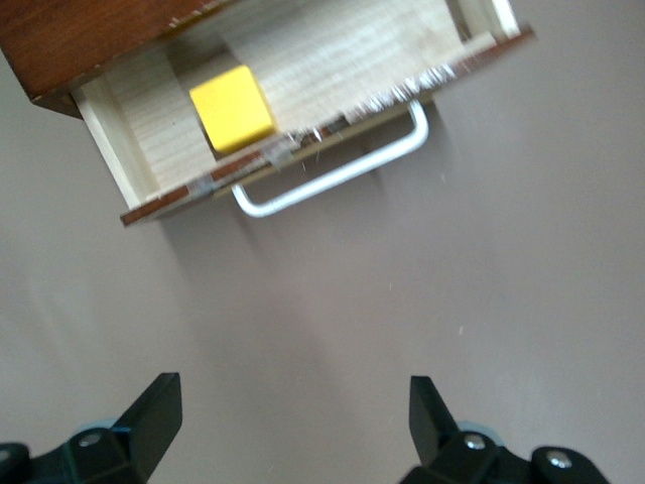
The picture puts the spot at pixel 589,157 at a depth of 46 centimeters.
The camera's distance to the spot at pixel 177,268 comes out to 49 centimeters.
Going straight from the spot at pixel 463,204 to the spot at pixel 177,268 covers 36 centimeters.
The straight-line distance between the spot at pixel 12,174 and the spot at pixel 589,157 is 70 centimeters.
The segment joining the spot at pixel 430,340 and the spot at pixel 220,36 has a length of 40 centimeters.
